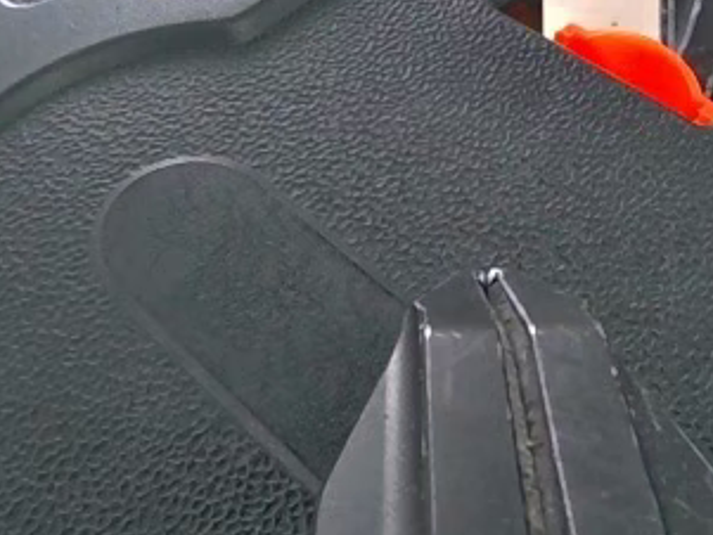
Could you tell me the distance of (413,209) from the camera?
0.391 ft

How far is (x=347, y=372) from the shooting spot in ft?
0.346

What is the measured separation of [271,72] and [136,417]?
0.180 feet

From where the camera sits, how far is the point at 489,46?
0.135 metres

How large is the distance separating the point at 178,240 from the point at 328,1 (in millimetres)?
48

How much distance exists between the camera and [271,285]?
11.3 cm

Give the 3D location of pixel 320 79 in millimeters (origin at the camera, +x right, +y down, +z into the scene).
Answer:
(-5, -27, 132)

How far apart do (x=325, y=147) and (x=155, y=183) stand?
2.3 cm

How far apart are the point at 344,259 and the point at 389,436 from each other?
47 millimetres

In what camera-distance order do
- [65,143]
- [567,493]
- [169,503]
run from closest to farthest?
[567,493], [169,503], [65,143]

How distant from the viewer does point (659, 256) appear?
4.48 inches

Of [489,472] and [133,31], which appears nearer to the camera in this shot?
[489,472]

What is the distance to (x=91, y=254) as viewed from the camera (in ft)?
0.384

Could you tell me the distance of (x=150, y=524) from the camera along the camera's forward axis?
96mm

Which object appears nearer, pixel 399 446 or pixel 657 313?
pixel 399 446

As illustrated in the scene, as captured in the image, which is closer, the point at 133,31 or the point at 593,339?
the point at 593,339

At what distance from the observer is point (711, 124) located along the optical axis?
126mm

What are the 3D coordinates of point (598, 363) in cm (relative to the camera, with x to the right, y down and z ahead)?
(2.0, 0.8, 7.7)

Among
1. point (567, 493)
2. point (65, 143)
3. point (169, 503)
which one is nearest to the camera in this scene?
point (567, 493)

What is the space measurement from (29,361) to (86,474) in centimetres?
1.7

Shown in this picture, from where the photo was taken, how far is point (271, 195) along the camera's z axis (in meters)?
0.121

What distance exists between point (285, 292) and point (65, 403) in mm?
28

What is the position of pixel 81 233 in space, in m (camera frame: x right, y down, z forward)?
(-0.034, -0.004, 0.119)
